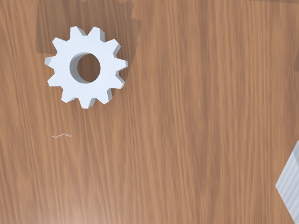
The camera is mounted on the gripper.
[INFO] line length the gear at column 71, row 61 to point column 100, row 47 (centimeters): 1.4
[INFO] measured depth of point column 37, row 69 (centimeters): 12.7
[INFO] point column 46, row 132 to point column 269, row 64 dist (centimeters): 11.4
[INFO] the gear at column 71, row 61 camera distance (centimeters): 11.4
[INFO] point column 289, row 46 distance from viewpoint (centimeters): 12.7
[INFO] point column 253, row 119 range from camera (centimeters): 13.2
